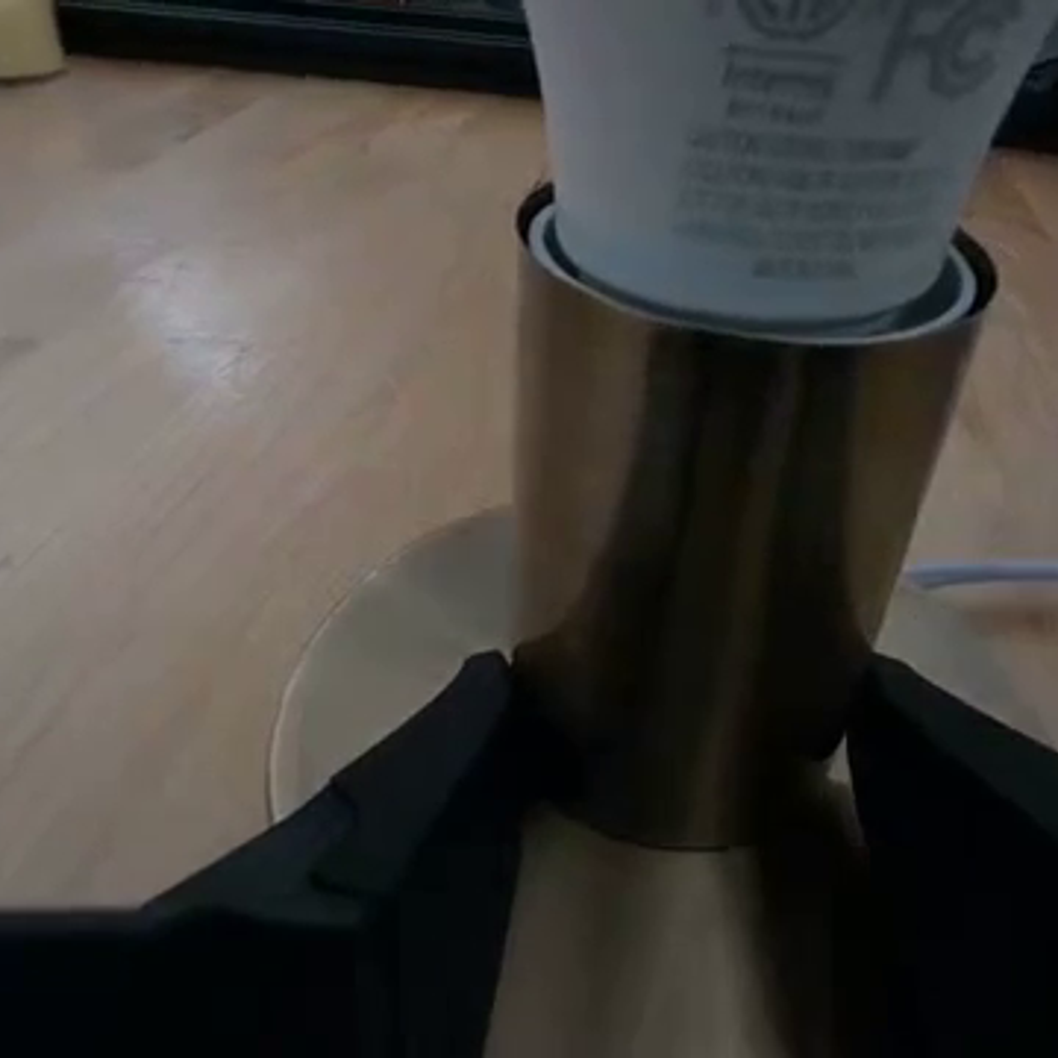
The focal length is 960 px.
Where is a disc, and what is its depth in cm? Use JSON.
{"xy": [427, 612], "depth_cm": 14.2}
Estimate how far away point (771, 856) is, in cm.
10.9
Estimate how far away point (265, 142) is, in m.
0.34
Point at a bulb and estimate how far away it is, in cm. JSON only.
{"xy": [774, 127], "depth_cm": 5.8}
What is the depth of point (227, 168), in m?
0.32
